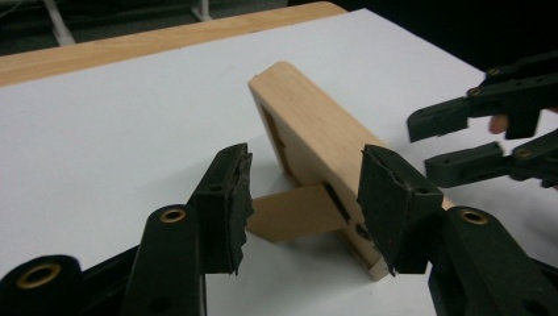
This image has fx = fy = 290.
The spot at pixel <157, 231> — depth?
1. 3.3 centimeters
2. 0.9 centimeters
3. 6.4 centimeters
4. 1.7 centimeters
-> 3
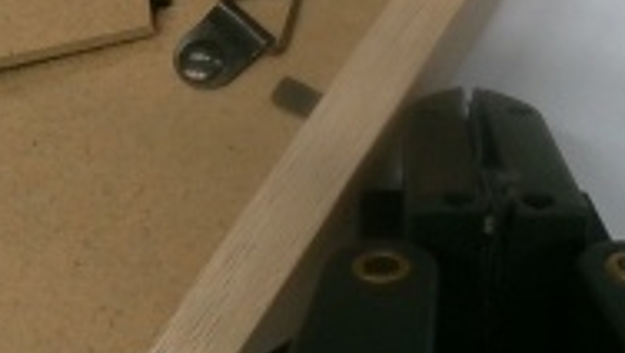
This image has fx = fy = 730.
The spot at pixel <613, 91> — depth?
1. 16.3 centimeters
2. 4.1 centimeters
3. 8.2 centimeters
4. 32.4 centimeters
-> 1
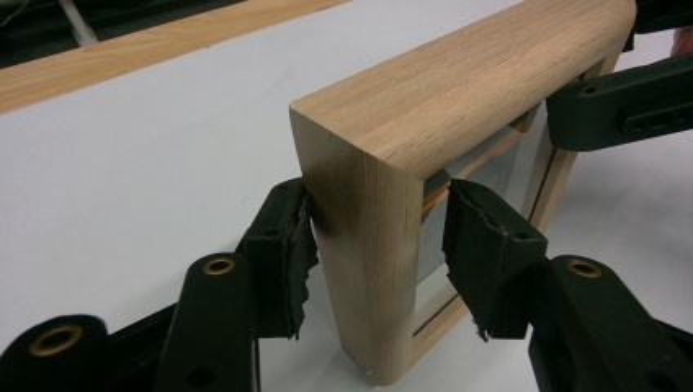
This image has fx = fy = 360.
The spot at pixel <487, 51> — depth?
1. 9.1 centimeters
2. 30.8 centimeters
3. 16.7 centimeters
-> 1
